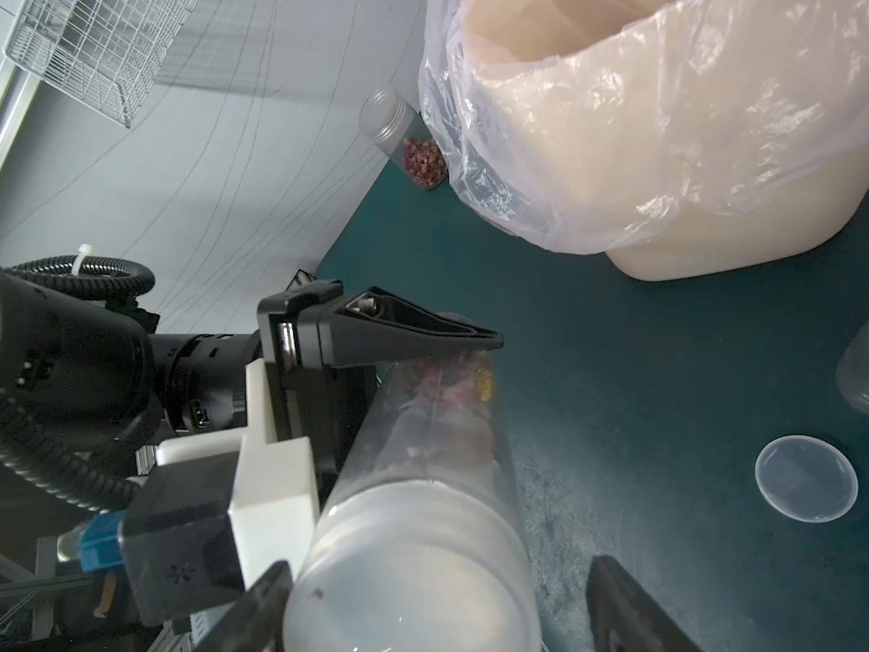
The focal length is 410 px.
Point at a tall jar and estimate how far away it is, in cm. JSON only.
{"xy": [426, 451], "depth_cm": 10.3}
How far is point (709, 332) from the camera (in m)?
0.351
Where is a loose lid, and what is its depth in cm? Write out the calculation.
Position in the image: (807, 478)
Endpoints: (791, 518), (822, 440)
Apparent size = √((822 - 791)² + (518 - 440)²) = 84 px
Actual size ≈ 5.7 cm
Depth = focal length × actual size / apparent size = 410 × 5.7 / 84 = 27.8 cm
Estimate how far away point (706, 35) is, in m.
0.146
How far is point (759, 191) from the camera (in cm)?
17.8
